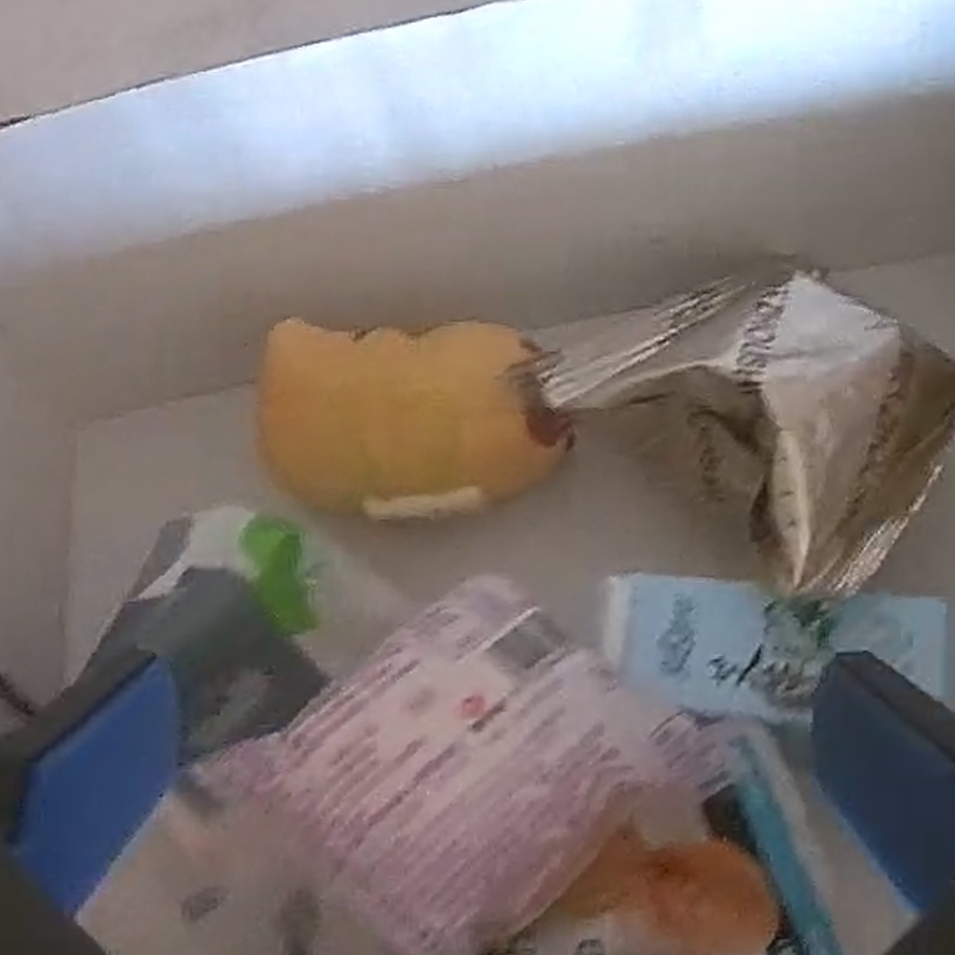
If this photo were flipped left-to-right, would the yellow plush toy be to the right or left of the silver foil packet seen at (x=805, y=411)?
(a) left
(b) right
b
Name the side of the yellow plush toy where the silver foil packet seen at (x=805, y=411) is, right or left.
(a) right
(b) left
a
